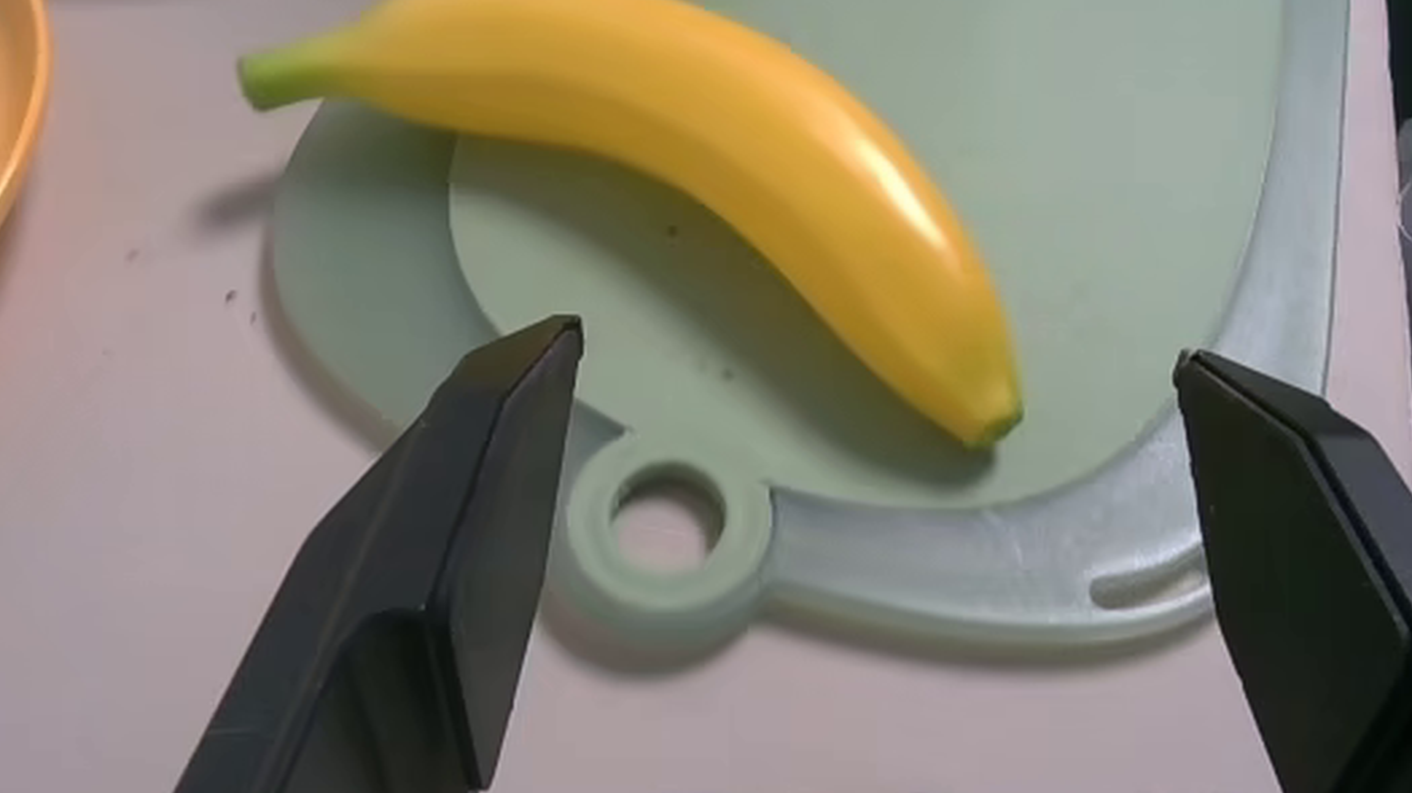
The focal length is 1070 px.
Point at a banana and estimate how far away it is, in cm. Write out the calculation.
Pixel: (619, 71)
Edges: (378, 8), (999, 304)
Span in the image = sqrt((999 - 378)^2 + (304 - 8)^2) = 688 px
Real span ≈ 13.1 cm
Distance from the camera = focal length * real span / span in the image = 1070 * 13.1 / 688 = 20.4 cm
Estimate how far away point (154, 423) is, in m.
0.184
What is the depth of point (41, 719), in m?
0.155
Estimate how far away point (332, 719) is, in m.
0.073
